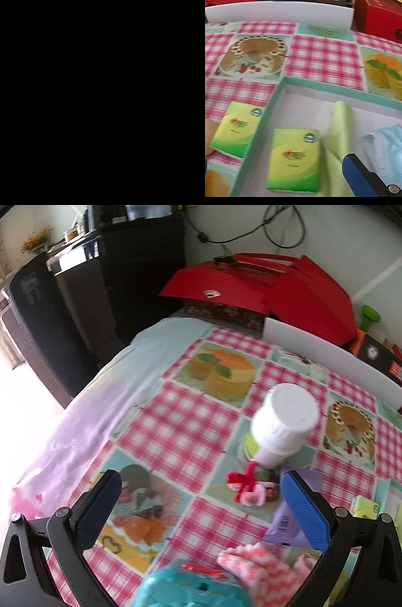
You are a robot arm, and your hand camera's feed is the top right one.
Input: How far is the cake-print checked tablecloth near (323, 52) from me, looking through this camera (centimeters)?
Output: ~26.9 cm
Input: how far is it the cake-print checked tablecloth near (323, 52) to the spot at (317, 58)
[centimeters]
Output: ~2.0 cm
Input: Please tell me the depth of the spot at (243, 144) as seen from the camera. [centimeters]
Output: ~15.0 cm
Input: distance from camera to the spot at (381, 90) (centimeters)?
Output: ~22.9 cm
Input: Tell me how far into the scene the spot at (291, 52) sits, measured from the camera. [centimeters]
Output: ~26.6 cm
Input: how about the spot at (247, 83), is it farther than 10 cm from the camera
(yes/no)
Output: yes
